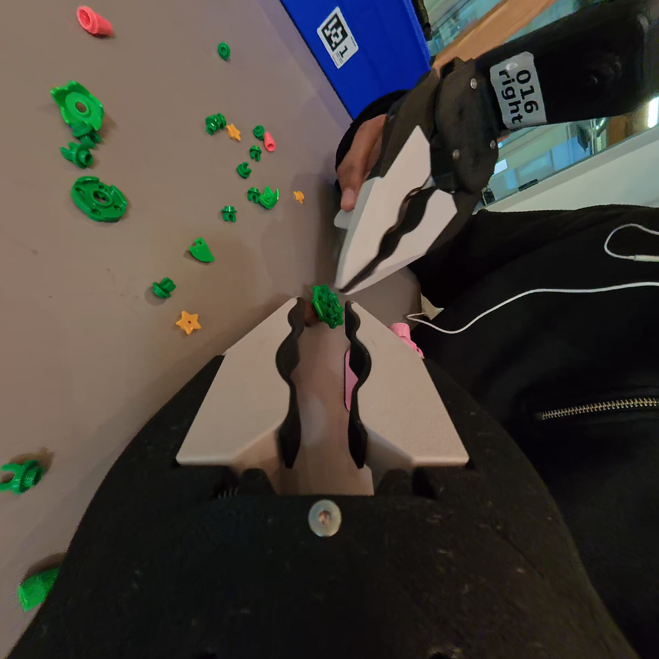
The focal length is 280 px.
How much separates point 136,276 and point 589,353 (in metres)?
0.36

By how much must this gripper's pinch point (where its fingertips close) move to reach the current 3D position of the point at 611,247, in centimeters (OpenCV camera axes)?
(29.3, -7.0, 13.5)

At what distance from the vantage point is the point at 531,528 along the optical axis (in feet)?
0.17

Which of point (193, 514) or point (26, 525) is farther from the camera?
point (26, 525)

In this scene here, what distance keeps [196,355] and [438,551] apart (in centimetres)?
10.9

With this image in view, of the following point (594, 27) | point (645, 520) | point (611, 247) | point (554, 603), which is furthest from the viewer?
point (611, 247)

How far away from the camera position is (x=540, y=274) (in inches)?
12.37

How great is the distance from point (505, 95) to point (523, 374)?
232 millimetres

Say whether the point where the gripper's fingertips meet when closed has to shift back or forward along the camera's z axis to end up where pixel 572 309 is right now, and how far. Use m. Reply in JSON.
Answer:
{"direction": "forward", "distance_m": 0.128}

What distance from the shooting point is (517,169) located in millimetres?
4005

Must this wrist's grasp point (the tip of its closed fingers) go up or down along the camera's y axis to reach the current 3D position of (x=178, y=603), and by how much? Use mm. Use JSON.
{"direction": "down", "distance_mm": 55}

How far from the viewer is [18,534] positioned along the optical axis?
71mm

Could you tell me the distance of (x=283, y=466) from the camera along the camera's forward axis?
13.9 cm

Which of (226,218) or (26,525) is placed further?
(226,218)

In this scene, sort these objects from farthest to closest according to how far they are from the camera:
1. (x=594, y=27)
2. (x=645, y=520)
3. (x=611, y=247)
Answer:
1. (x=611, y=247)
2. (x=645, y=520)
3. (x=594, y=27)

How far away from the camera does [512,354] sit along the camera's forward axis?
287 millimetres

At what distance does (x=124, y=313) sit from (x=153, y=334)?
12 millimetres

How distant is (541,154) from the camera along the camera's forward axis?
385.5 centimetres

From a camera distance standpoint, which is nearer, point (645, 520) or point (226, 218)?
point (226, 218)

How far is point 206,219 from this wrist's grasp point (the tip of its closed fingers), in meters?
0.08

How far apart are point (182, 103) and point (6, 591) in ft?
0.68

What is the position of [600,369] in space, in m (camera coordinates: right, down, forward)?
(0.247, 0.036, 0.252)

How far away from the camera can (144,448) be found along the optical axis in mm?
66

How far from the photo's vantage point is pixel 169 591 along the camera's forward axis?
0.04 m

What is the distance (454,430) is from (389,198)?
13.4 centimetres

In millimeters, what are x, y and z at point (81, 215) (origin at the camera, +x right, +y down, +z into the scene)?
(-90, -42, 101)

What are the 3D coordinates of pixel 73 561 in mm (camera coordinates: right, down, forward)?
(-44, 40, 48)
